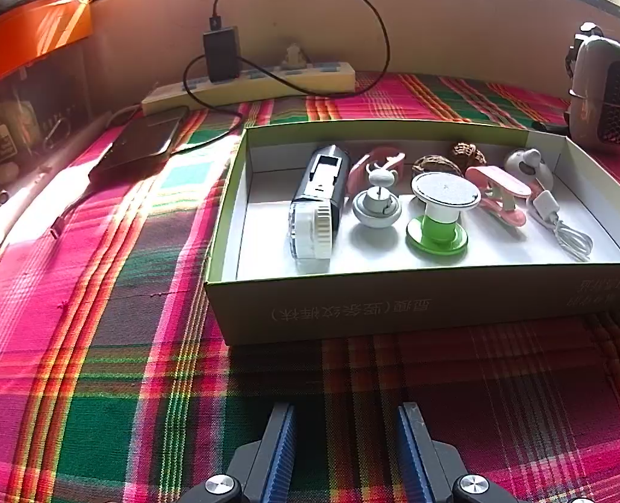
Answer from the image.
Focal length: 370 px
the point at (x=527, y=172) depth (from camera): 22 centimeters
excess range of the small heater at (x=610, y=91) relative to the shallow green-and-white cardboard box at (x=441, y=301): 13 centimeters
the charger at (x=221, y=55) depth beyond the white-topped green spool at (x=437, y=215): 23 centimeters
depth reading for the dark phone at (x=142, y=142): 31 centimeters
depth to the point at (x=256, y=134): 24 centimeters
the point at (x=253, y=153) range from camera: 25 centimeters
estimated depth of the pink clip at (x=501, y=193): 19 centimeters
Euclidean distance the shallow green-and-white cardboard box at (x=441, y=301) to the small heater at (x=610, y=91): 34 centimeters
